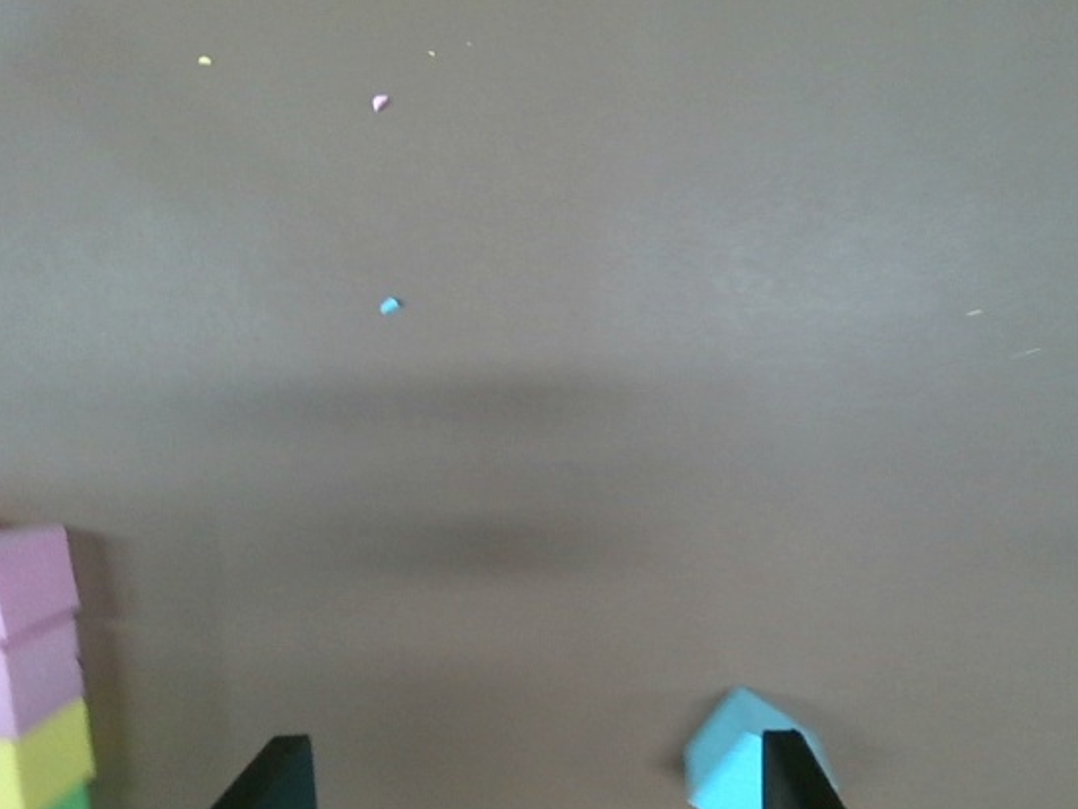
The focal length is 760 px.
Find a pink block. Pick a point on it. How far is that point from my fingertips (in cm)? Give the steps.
Where the fingertips would meet: pixel (540, 741), depth ≈ 16.4 cm
Pink block: pixel (16, 577), depth ≈ 48.5 cm
Forward = object depth − fingertip depth = 48.5 − 16.4 = 32.1 cm
Right of the fingertips ≈ -35.9 cm
Down from the fingertips ≈ 1.4 cm
Total distance = √(forward² + right² + down²) = √(32.1² + (-35.9)² + 1.4²) = 48.2 cm
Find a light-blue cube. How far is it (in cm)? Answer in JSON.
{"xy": [724, 754], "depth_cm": 44.3}
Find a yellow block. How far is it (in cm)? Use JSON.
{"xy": [10, 780], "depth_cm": 48.8}
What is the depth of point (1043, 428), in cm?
44.7
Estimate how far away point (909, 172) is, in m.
0.431
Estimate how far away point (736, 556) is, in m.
0.479
